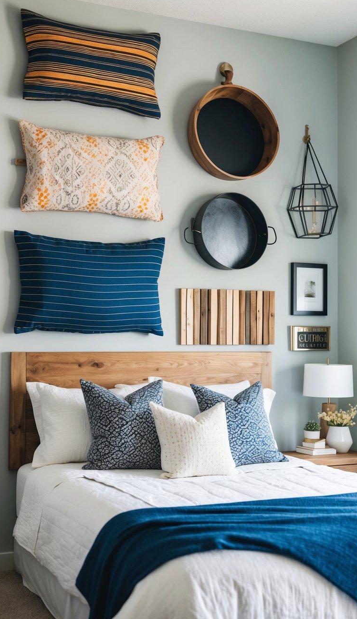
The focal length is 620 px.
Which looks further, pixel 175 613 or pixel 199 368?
pixel 199 368

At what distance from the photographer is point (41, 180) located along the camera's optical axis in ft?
10.4

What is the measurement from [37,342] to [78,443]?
608 millimetres

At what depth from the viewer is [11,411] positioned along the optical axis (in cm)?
315

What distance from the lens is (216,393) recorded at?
3180mm

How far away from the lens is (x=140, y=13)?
3564 millimetres

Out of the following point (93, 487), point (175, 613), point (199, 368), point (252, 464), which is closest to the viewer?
point (175, 613)

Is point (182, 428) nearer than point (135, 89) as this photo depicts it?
Yes

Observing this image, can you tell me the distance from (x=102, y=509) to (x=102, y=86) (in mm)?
2283

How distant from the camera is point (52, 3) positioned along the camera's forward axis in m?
3.36

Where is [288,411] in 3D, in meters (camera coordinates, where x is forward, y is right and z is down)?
(3.89, 0.69, 0.65)

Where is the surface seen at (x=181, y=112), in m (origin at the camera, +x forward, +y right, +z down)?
(3.66, 0.02, -1.17)

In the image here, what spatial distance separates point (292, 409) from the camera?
3.90 m

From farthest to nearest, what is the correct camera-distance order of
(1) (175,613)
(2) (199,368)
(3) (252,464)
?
(2) (199,368)
(3) (252,464)
(1) (175,613)

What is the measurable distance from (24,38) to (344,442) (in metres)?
2.90

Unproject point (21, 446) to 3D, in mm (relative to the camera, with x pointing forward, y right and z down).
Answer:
(3163, -805, 702)

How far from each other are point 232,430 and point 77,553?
3.59ft

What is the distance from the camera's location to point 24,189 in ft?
10.5

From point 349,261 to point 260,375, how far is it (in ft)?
3.20

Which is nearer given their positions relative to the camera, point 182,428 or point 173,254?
point 182,428

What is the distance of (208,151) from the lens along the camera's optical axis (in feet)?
12.2

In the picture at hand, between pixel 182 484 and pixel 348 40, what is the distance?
3.09 m

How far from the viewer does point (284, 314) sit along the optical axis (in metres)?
3.93
